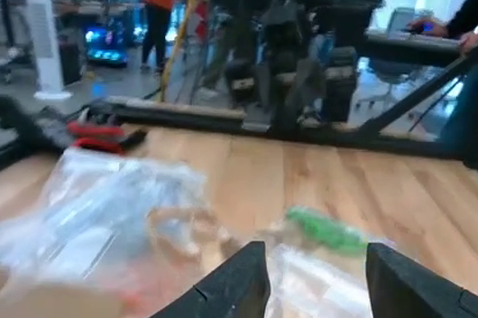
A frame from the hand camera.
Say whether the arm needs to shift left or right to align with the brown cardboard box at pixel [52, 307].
Left

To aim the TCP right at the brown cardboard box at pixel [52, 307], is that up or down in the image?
Down

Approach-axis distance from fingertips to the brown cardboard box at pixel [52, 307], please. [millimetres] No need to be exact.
95 mm

